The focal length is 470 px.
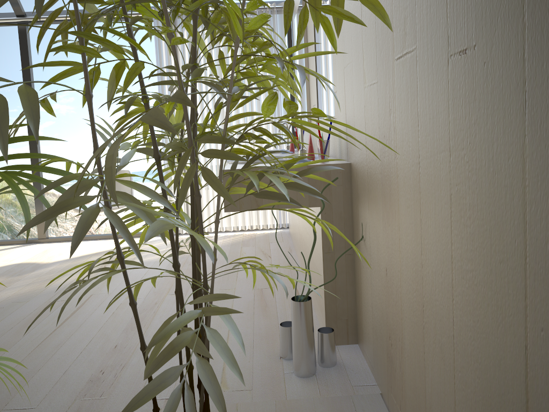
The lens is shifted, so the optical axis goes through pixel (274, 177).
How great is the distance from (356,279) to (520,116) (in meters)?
1.40

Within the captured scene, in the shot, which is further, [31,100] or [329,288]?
[329,288]

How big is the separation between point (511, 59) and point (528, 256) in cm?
29

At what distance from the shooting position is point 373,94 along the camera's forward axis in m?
1.52

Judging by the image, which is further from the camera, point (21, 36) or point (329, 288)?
point (21, 36)

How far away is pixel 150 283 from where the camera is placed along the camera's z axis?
10.0ft

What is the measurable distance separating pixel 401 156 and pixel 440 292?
1.25ft

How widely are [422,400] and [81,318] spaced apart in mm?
1906

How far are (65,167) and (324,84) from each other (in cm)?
1293

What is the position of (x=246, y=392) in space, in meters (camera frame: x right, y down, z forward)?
(-0.10, 0.76, 1.69)

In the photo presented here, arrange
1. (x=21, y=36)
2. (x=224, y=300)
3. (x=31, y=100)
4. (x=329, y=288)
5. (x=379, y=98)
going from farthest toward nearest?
(x=21, y=36)
(x=224, y=300)
(x=329, y=288)
(x=379, y=98)
(x=31, y=100)

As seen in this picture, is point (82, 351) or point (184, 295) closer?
point (82, 351)

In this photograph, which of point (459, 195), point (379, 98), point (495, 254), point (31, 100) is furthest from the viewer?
point (379, 98)

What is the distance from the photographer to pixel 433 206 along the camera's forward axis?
104 cm

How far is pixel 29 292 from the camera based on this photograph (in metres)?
2.99

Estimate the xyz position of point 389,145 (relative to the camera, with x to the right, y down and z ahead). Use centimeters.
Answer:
(33, -9, 137)

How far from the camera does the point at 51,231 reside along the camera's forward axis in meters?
13.7

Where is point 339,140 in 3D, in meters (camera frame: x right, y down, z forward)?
(0.30, -0.17, 2.20)

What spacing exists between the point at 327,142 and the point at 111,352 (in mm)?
1308

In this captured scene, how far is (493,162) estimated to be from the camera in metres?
0.77

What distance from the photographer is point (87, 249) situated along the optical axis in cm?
413

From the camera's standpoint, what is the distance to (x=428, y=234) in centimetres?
108

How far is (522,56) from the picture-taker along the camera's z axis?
2.19 ft
